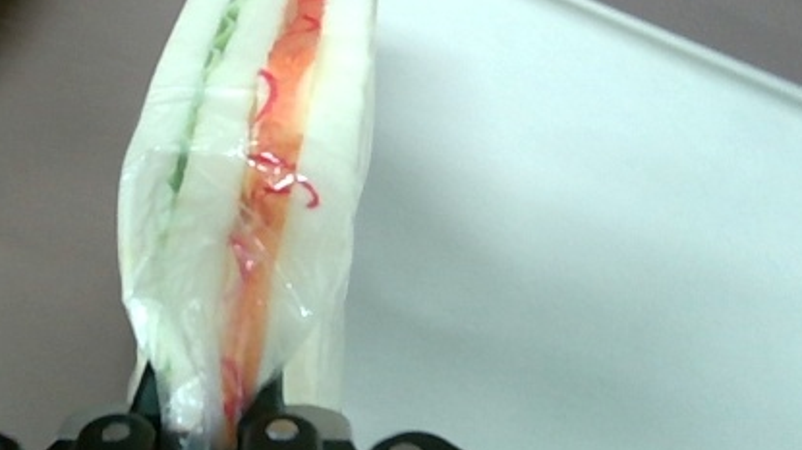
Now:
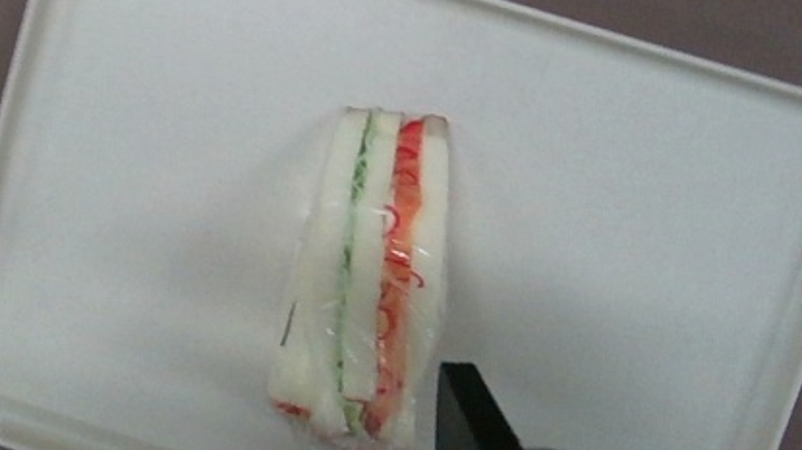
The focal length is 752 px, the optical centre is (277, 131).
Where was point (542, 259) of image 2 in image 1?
[799, 378]
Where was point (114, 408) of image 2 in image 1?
out of view
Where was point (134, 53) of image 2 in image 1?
[379, 96]
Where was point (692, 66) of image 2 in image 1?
out of view
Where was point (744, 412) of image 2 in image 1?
out of view
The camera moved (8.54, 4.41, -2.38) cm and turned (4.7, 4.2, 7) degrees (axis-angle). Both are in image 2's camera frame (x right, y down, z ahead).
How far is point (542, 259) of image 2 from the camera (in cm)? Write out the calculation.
Match in image 1: (799, 378)
Lens distortion: small
With the camera's turn undone = (799, 378) rotated by (-4.7, -4.2, -7) degrees = (762, 373)
Shift in x = 762 - 542 = 220 px
Pixels from centre = 762 - 277 = 485 px
Depth = (focal length * move right - pixels from centre * move ahead) / shift = (752 * 8.54 - 485 * (-2.38)) / 220 = (6422.08 - (-1154.3)) / 220 = 7576.38 / 220 = 34.4 cm
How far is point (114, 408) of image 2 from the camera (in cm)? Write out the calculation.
Match in image 1: out of view, so can't triangulate
Estimated depth ~ 35.7 cm
